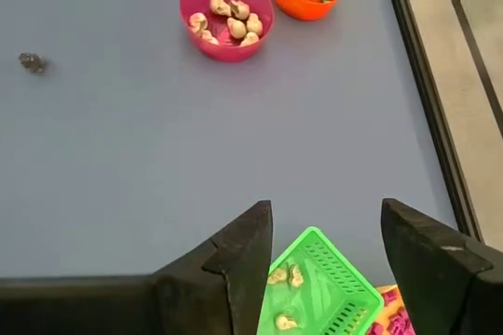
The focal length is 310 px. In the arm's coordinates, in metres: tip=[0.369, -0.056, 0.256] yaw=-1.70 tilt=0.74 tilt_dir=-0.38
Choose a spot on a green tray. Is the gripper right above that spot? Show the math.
Green tray: pixel (333, 305)
Where the gripper would land: (254, 260)
Gap right in the image ≈ 0.094 m
Gap up in the image ≈ -0.048 m
Image right, in the arm's axes = (cos(yaw), sin(yaw)) = (cos(-1.70), sin(-1.70)) = (-0.129, -0.992)
Image up, in the arm's axes = (-sin(yaw), cos(yaw)) = (0.992, -0.129)
Move = gap right · image right + gap up · image up = 0.094 · (-0.129, -0.992) + (-0.048) · (0.992, -0.129) = (-0.060, -0.087) m
Goal = tip + move = (0.369, -0.056) + (-0.060, -0.087) = (0.309, -0.143) m
Distance to move = √((-0.060)² + (-0.087)²) = 0.106 m
Lined up (within 0.02 m)? 0.106 ≥ 0.02, so no
